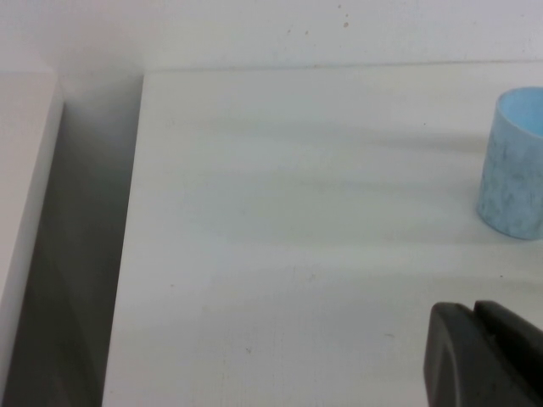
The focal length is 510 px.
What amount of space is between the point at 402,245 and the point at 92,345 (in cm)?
68.5

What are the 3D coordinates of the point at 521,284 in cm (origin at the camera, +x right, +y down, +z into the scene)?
(16.4, 4.8, 33.6)

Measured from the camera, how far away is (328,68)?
0.60m

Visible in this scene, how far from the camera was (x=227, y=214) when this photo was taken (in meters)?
0.39

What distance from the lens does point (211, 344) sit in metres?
0.29

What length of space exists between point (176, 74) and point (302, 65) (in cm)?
14.7

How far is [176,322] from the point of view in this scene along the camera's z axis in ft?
1.01

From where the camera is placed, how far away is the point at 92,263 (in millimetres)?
779

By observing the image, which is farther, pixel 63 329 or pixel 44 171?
pixel 63 329

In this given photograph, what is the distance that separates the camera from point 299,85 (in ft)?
1.85

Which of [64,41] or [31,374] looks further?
[31,374]

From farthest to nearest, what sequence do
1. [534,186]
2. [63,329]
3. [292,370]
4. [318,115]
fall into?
1. [63,329]
2. [318,115]
3. [534,186]
4. [292,370]

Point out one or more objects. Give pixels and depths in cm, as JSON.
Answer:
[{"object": "light blue cup", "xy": [512, 165], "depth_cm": 33.5}]

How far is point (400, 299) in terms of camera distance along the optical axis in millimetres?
325

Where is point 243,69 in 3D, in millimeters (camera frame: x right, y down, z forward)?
(-29, -162, 592)

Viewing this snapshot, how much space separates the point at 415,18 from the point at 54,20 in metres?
0.40

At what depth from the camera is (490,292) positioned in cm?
33.0

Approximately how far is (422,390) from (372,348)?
3.5 centimetres
